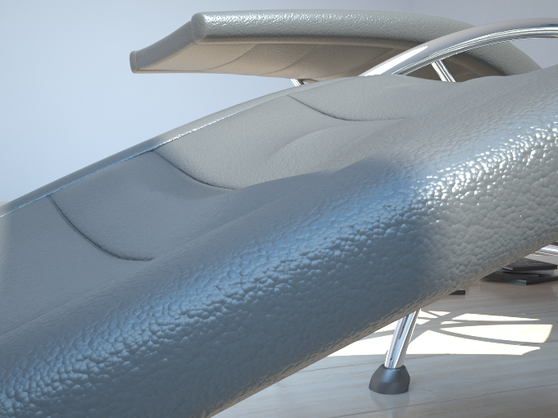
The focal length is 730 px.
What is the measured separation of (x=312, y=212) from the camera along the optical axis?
28 centimetres

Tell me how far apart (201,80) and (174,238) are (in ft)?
19.5

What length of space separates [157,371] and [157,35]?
19.8ft

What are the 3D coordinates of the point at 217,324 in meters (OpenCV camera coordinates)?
(-0.02, 0.04, 0.26)

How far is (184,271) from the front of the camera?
0.27m

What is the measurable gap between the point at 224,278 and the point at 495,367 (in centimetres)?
138

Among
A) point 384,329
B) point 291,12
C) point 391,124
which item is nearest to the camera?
point 391,124

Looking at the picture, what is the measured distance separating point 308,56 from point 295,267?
126 centimetres

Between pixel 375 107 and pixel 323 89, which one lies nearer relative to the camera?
pixel 375 107

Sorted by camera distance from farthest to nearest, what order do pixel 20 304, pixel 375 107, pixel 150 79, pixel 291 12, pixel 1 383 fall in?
pixel 150 79 > pixel 291 12 > pixel 375 107 > pixel 20 304 > pixel 1 383

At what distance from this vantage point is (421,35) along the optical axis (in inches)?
54.7

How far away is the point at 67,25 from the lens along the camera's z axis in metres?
5.72

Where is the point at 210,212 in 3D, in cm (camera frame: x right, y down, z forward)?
(-4, 0, 37)

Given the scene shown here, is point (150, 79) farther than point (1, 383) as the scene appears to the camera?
Yes

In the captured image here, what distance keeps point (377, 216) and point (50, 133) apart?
5.79 m

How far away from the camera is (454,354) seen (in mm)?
1618

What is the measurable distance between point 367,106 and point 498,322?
52.5 inches

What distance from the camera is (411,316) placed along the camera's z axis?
137 centimetres

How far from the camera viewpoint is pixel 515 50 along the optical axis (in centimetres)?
147

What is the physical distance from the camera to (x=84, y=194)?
71 centimetres

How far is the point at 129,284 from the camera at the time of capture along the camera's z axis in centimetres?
28

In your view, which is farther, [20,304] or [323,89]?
[323,89]

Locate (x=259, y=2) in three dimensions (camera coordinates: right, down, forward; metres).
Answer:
(-0.17, -1.81, 6.33)
